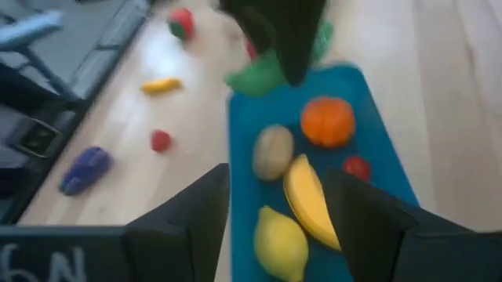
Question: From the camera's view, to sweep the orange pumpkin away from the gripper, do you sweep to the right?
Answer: Yes

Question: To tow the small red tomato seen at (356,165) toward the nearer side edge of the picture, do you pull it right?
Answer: Yes

